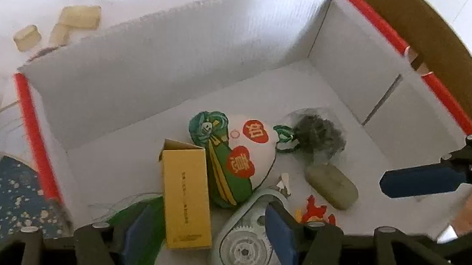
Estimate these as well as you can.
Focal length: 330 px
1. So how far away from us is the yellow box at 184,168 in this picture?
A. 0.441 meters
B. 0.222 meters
B
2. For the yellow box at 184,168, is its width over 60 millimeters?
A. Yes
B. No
B
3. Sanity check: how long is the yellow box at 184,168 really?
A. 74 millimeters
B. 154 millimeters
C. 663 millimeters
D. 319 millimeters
A
